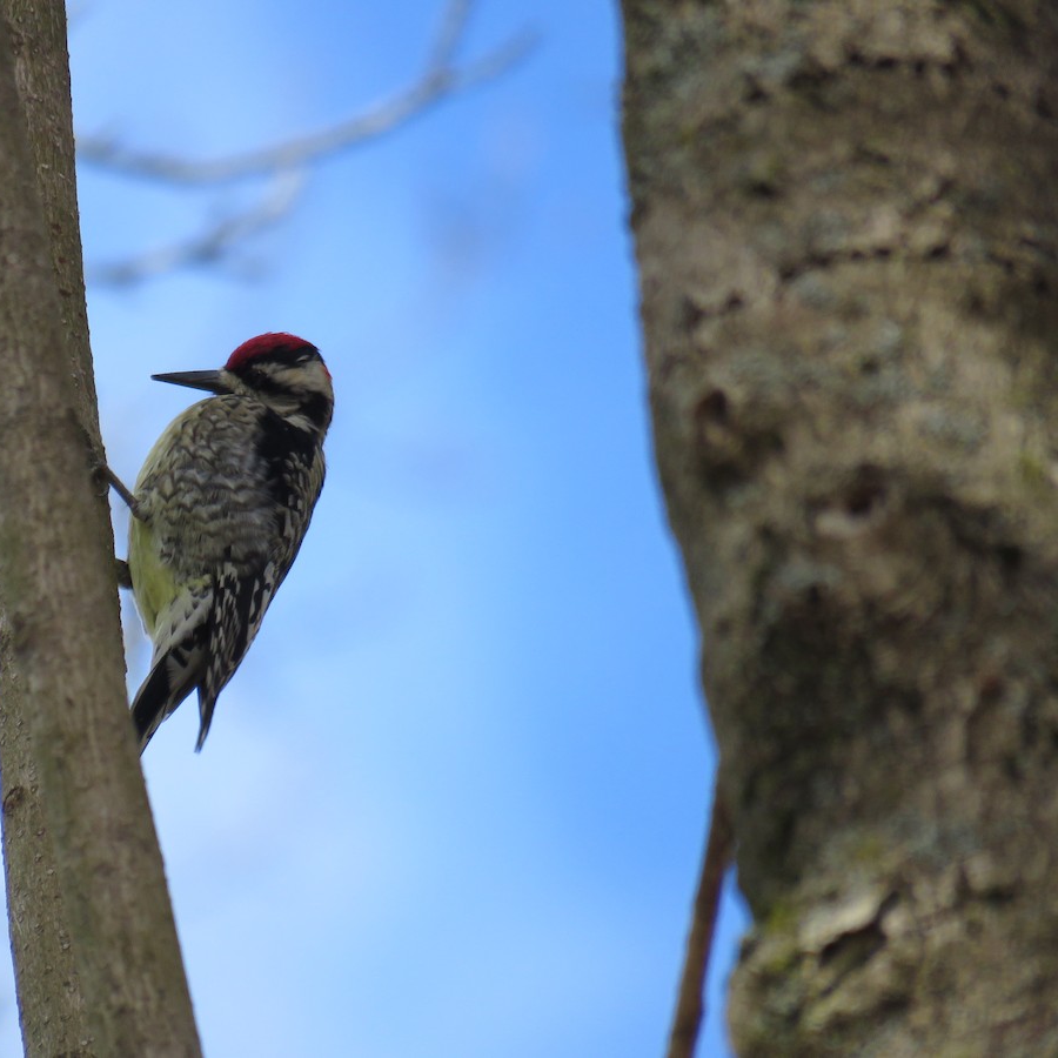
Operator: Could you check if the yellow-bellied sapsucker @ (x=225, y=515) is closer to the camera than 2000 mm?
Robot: yes
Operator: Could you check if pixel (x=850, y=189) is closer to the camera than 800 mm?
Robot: yes
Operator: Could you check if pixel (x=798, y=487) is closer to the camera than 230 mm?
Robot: no
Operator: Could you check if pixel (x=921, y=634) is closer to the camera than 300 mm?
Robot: no
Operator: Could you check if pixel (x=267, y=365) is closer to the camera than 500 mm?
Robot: no
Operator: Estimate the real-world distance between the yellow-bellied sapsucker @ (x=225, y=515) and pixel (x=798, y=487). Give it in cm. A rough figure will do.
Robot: roughly 50 cm
